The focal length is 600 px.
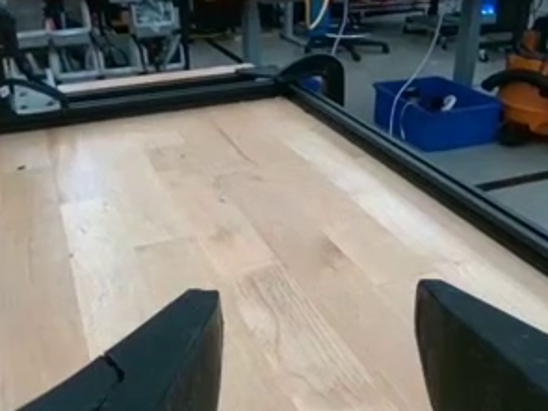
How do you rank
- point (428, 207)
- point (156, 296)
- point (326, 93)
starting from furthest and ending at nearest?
point (326, 93) > point (428, 207) > point (156, 296)

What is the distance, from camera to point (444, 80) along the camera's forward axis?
3150mm

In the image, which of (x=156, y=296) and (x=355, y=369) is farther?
(x=156, y=296)

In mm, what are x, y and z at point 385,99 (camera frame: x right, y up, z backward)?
(606, 577, -3261)

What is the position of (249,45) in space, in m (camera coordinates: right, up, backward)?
(-0.112, 0.736, -2.744)

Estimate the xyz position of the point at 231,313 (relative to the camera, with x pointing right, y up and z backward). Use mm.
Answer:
(-27, -68, -380)

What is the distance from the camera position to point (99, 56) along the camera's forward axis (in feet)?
8.482

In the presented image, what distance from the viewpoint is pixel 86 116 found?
2.368 feet

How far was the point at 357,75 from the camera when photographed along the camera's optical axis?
405.4cm

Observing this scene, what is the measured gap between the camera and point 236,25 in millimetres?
2891

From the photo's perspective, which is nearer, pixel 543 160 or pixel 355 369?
pixel 355 369

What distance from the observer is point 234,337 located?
359 mm

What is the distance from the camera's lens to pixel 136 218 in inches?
19.56

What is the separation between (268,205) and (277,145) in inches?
5.50

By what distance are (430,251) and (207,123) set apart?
0.362 m

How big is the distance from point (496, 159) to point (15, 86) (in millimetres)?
2537

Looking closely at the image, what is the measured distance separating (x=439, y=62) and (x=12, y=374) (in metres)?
3.978

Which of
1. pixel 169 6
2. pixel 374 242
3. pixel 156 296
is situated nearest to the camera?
pixel 156 296

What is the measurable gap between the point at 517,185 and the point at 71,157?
7.681 feet

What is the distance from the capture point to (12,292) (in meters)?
0.402

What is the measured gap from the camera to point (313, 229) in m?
0.475

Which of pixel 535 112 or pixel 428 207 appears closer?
pixel 428 207

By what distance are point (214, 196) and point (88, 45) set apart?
2.275m
